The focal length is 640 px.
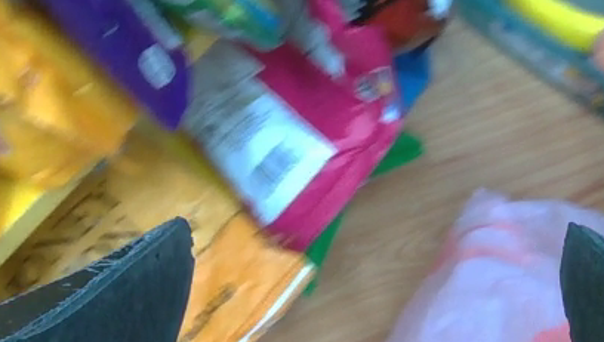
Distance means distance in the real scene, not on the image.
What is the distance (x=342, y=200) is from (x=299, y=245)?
1.50 inches

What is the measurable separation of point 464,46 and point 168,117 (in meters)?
0.413

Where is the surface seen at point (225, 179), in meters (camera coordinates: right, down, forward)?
(-0.047, 0.005, 0.415)

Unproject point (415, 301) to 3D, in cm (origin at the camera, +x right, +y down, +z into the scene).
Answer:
(7.5, 8.5, 41.5)

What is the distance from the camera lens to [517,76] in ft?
1.986

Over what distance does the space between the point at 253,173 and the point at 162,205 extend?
0.059 m

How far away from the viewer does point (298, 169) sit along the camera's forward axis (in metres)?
0.396

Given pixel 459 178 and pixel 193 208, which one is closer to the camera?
pixel 193 208

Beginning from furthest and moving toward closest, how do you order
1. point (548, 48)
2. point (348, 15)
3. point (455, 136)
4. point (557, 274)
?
point (455, 136) → point (548, 48) → point (348, 15) → point (557, 274)

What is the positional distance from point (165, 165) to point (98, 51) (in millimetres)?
139

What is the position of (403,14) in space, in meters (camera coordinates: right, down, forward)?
(0.072, -0.110, 0.441)

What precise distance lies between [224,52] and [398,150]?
16.6cm

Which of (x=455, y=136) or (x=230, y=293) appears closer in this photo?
(x=230, y=293)

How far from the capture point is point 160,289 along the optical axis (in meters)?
0.131

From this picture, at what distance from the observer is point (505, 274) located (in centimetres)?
38.5

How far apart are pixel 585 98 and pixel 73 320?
540 mm

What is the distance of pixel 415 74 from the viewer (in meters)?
0.611

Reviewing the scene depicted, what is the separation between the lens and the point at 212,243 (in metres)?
0.372

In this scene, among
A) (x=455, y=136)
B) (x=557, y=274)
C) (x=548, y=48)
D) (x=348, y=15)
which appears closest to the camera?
(x=557, y=274)

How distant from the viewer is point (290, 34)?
0.431m

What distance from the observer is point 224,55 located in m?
0.442

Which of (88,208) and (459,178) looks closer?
(88,208)

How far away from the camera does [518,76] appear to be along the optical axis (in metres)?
0.605
